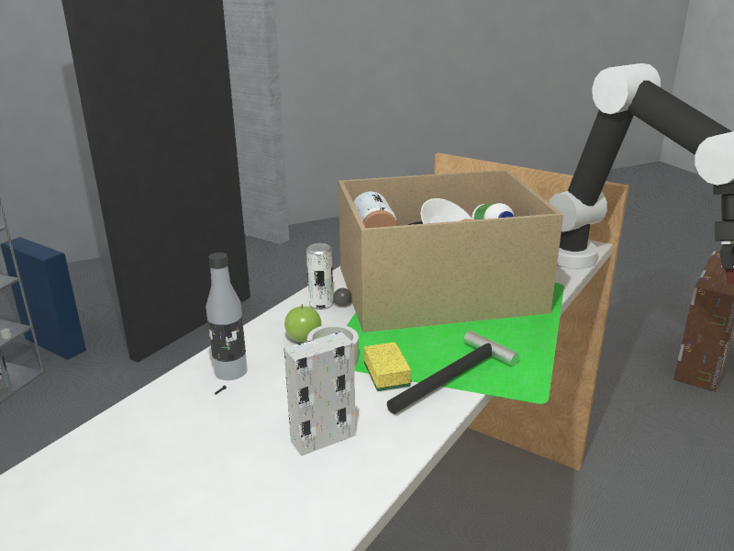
How far is the can at column 319, row 275 from me, looking through this camera? -> 4.6 ft
The can at column 319, row 275 to the ball at column 342, row 297, how far? -> 0.2 ft
What's the spatial distance between the hammer at column 454, row 370 and the box at column 320, row 391? -> 1.0 ft
